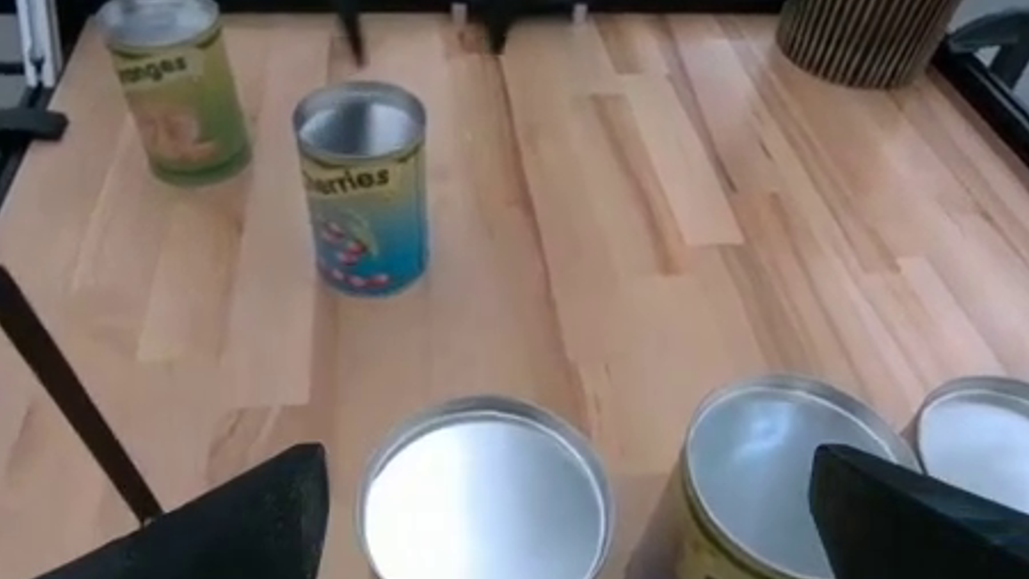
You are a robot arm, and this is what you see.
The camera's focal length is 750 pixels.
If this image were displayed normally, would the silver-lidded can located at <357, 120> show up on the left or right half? left
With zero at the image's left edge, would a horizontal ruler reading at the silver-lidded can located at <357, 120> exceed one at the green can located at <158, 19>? yes
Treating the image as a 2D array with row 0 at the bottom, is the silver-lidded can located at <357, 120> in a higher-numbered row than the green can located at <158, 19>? no
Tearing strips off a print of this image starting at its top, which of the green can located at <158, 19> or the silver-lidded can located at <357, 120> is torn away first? the green can
